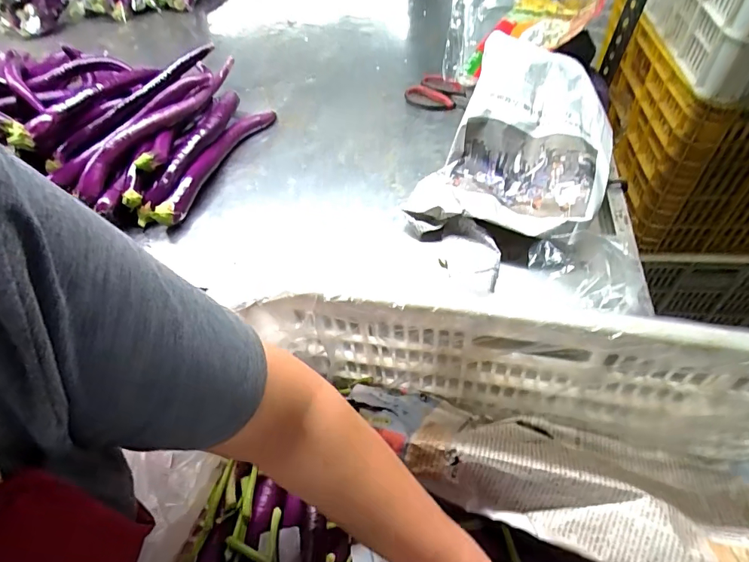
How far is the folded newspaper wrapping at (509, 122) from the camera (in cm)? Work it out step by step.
Opposite edges: (407, 198), (604, 197)
True size ≈ 25.7 cm
Size in pixels = √((604 − 407)² + (198 − 197)²) = 197 px
Focal length ≈ 440 px
Depth = focal length × true size / size in pixels = 440 × 25.7 / 197 = 57.4 cm
